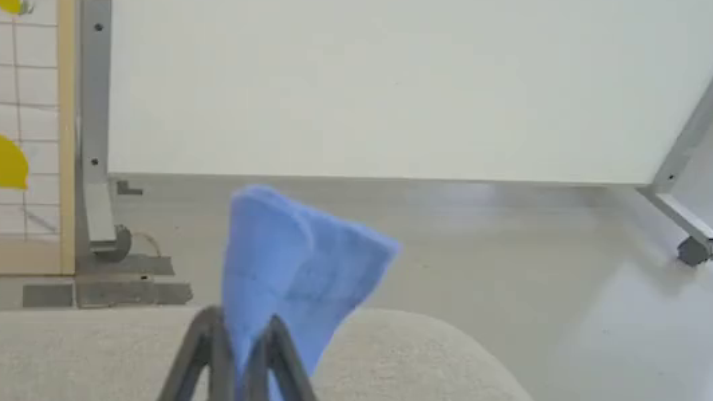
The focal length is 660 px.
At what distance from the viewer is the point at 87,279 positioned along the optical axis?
3.082ft

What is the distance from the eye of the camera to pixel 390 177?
124.9 cm

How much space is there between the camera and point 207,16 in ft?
3.17

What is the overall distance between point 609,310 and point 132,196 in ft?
2.72

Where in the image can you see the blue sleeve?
[304, 258]

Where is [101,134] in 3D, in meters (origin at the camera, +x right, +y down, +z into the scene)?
(-0.397, -0.106, 1.000)

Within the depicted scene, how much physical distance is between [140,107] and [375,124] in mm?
400

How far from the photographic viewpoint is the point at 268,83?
1.06 m

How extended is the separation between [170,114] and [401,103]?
387 millimetres

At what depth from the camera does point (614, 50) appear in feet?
4.08

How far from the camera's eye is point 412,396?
435 mm

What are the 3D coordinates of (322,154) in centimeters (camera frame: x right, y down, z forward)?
(-6.0, -7.7, 117.0)

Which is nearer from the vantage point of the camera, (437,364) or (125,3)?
(437,364)

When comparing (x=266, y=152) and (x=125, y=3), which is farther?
(x=266, y=152)

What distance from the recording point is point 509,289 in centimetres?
115.8

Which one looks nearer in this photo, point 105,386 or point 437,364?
point 105,386

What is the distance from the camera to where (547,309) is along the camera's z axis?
3.724 feet

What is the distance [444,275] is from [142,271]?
50.1 centimetres
